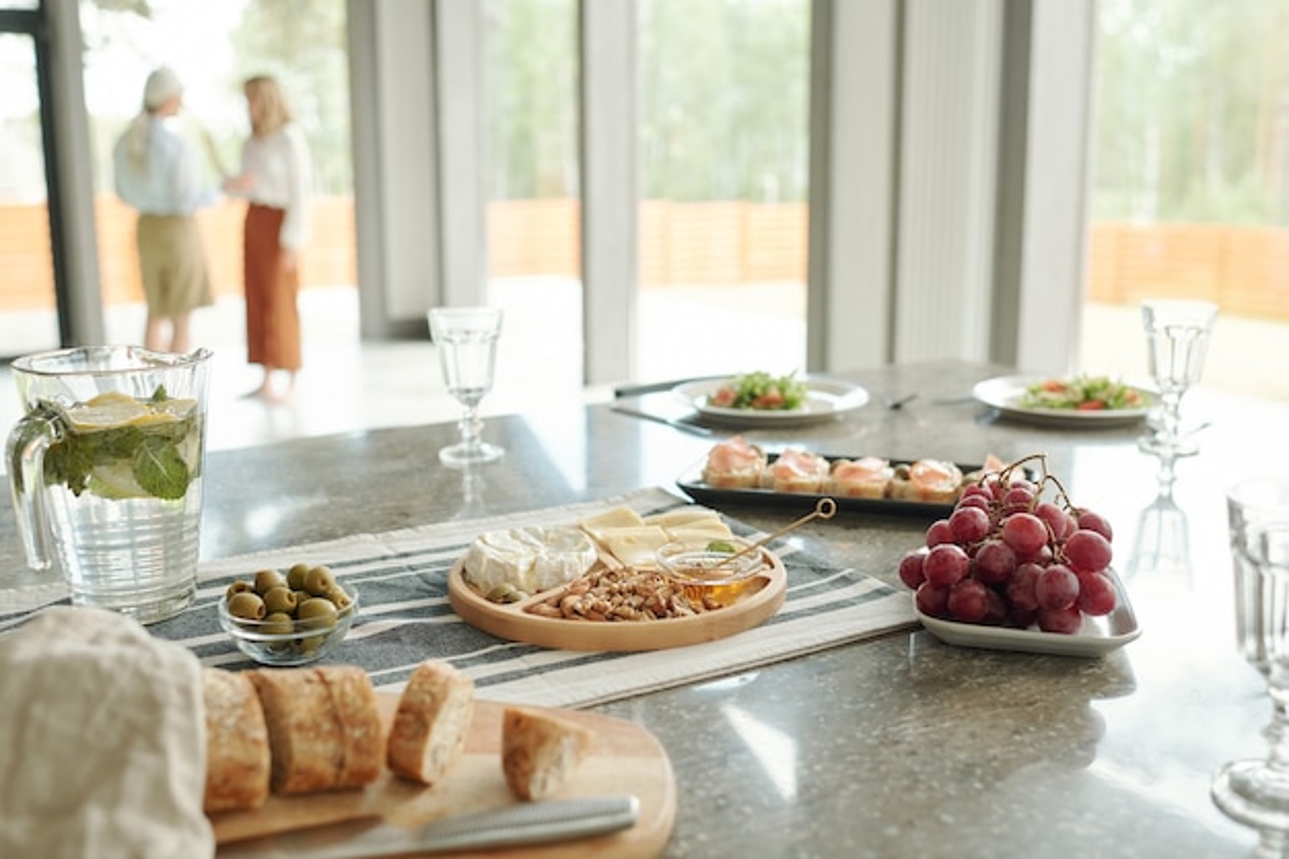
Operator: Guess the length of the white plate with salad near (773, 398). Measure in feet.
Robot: 0.8
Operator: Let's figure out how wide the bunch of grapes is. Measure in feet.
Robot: 0.6
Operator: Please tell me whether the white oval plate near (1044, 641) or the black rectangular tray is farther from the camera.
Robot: black rectangular tray
